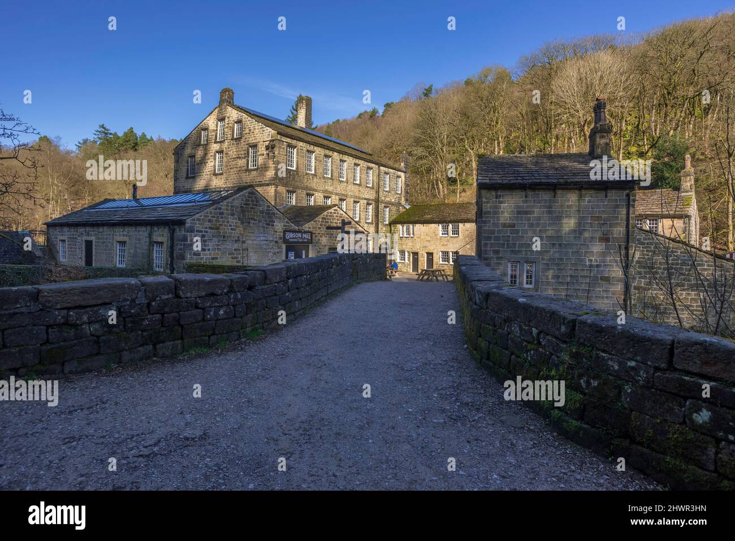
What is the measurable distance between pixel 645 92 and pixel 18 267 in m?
49.0

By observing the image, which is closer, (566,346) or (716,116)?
(566,346)

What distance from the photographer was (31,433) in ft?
12.2

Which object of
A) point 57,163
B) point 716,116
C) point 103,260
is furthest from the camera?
point 57,163

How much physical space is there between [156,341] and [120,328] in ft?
1.88

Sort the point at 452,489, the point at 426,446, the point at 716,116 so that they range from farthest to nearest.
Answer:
the point at 716,116 → the point at 426,446 → the point at 452,489

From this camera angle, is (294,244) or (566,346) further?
(294,244)

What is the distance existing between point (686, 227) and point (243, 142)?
30.9m

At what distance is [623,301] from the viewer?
14.9m

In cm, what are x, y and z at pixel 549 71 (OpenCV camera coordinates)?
(1967, -2147, 4169)

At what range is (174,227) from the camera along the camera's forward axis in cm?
1659

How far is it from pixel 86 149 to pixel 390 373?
71.9m

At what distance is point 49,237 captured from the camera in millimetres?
23297

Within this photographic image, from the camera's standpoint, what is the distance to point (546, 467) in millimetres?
3439

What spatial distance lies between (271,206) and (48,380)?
15887 millimetres

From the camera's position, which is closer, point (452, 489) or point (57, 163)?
point (452, 489)

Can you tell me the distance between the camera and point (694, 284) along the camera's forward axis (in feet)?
48.1

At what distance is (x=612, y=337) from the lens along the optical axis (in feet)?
11.6

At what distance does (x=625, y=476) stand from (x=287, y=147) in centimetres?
2977

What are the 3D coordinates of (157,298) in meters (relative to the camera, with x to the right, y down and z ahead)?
(-3.24, 0.44, 5.96)

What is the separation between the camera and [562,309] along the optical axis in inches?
170
